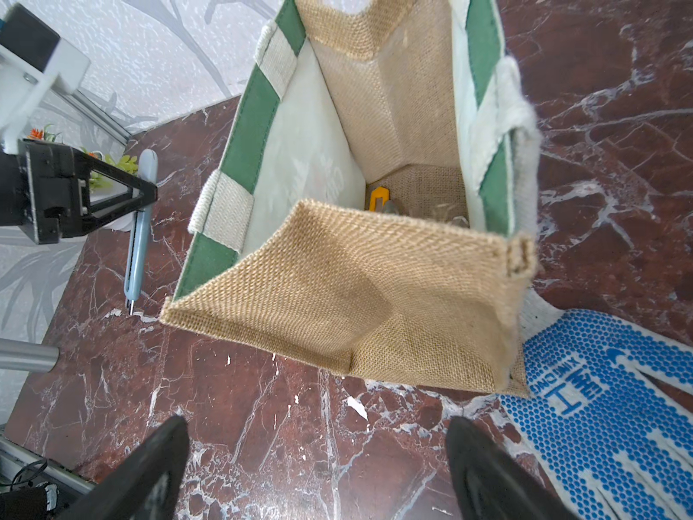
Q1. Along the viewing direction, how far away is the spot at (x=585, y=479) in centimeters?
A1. 24.5 cm

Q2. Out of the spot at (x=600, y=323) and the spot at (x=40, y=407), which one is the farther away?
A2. the spot at (x=40, y=407)

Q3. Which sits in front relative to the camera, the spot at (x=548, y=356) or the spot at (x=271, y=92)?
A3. the spot at (x=271, y=92)

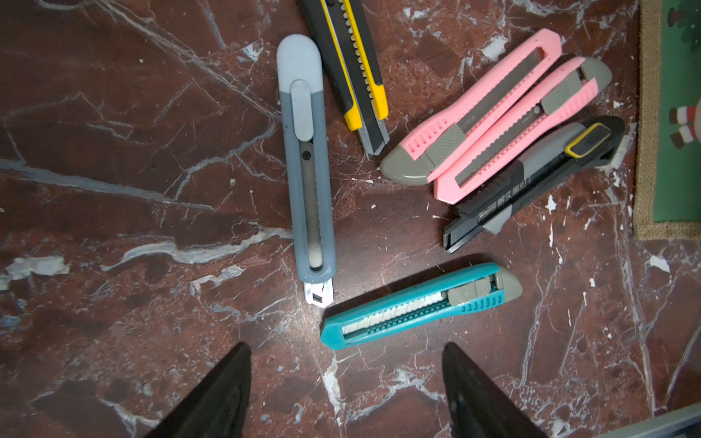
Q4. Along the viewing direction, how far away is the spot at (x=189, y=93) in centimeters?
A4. 15.4 cm

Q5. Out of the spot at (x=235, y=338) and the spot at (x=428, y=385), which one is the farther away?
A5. the spot at (x=428, y=385)

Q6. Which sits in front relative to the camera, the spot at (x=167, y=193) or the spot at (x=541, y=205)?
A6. the spot at (x=167, y=193)

